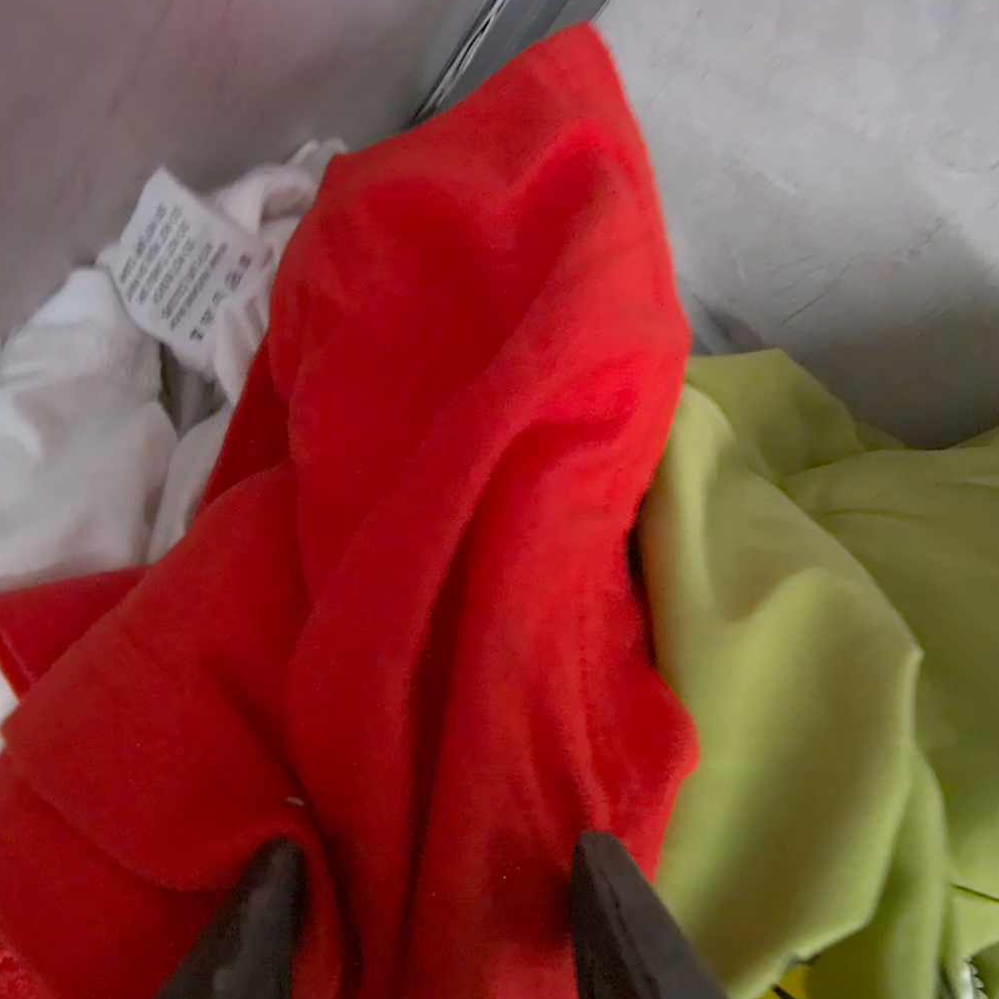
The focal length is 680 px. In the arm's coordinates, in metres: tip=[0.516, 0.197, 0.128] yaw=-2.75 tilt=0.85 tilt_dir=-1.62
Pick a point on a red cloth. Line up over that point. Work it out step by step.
Red cloth: at (371, 677)
Where the gripper would land: (435, 892)
Error right in the picture ~ -0.015 m
Error up in the picture ~ 0.027 m
Picture right, in the arm's axes = (cos(yaw), sin(yaw)) = (cos(-2.75), sin(-2.75)) = (-0.924, -0.382)
Picture up, in the arm's axes = (-sin(yaw), cos(yaw)) = (0.382, -0.924)
Move = error right * picture right + error up * picture up = -0.015 * (-0.924, -0.382) + 0.027 * (0.382, -0.924) = (0.024, -0.019) m
New position = tip + move = (0.516, 0.197) + (0.024, -0.019) = (0.540, 0.178) m
Length of the move = sqrt(0.024**2 + (-0.019)**2) = 0.031 m
Lined up already (within 0.02 m)? 0.031 >= 0.02, so no
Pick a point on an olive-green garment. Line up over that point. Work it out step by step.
Olive-green garment: at (942, 627)
Where the gripper would land: (435, 892)
Error right in the picture ~ 0.142 m
Error up in the picture ~ 0.040 m
Picture right, in the arm's axes = (cos(yaw), sin(yaw)) = (cos(-2.75), sin(-2.75)) = (-0.924, -0.382)
Picture up, in the arm's axes = (-sin(yaw), cos(yaw)) = (0.382, -0.924)
Move = error right * picture right + error up * picture up = 0.142 * (-0.924, -0.382) + 0.040 * (0.382, -0.924) = (-0.116, -0.091) m
New position = tip + move = (0.516, 0.197) + (-0.116, -0.091) = (0.400, 0.106) m
Length of the move = sqrt((-0.116)**2 + (-0.091)**2) = 0.147 m
Lined up already (within 0.02 m)? 0.147 >= 0.02, so no
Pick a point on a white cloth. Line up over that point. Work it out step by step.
White cloth: at (41, 481)
Where the gripper would land: (435, 892)
Error right in the picture ~ -0.059 m
Error up in the picture ~ 0.060 m
Picture right, in the arm's axes = (cos(yaw), sin(yaw)) = (cos(-2.75), sin(-2.75)) = (-0.924, -0.382)
Picture up, in the arm's axes = (-sin(yaw), cos(yaw)) = (0.382, -0.924)
Move = error right * picture right + error up * picture up = -0.059 * (-0.924, -0.382) + 0.060 * (0.382, -0.924) = (0.077, -0.033) m
New position = tip + move = (0.516, 0.197) + (0.077, -0.033) = (0.593, 0.164) m
Length of the move = sqrt(0.077**2 + (-0.033)**2) = 0.084 m
Lined up already (within 0.02 m)? 0.084 >= 0.02, so no
